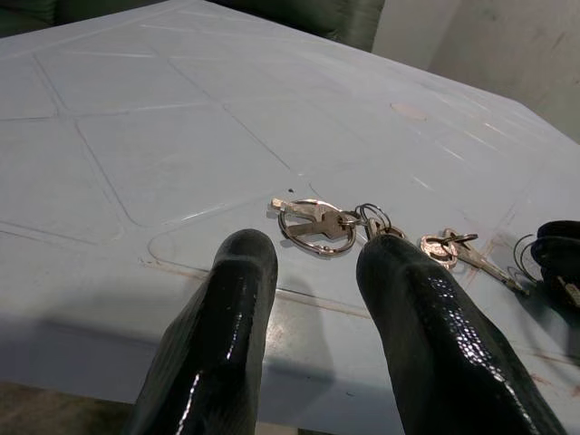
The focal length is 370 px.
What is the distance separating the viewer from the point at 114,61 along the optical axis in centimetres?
30.8

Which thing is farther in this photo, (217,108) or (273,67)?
(273,67)

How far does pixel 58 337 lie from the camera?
0.118m

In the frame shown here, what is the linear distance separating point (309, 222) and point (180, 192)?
67mm

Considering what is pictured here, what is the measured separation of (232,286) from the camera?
71 millimetres

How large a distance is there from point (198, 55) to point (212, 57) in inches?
0.67

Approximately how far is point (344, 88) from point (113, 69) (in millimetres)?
275

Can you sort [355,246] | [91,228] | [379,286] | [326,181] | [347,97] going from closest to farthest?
[379,286] → [91,228] → [355,246] → [326,181] → [347,97]

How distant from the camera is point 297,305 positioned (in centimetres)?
14.5

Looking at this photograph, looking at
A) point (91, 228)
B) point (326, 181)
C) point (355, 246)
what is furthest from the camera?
point (326, 181)

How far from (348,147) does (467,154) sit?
0.535ft

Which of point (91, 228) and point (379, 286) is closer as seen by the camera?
point (379, 286)

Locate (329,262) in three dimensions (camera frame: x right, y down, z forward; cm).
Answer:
(1.5, 2.2, 17.3)

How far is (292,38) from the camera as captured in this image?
2.205 ft

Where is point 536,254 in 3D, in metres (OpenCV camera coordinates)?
(0.143, 0.023, 0.223)

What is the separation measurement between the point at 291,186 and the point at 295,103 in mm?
162

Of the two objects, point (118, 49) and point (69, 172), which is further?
point (118, 49)

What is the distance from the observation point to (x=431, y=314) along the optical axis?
6.7 cm

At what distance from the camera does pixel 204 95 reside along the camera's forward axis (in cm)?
30.2

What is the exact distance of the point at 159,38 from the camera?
410 millimetres

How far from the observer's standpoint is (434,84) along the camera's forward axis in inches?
27.37

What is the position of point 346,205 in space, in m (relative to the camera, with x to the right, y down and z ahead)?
(0.029, -0.006, 0.219)

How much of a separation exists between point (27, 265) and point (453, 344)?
13.3cm
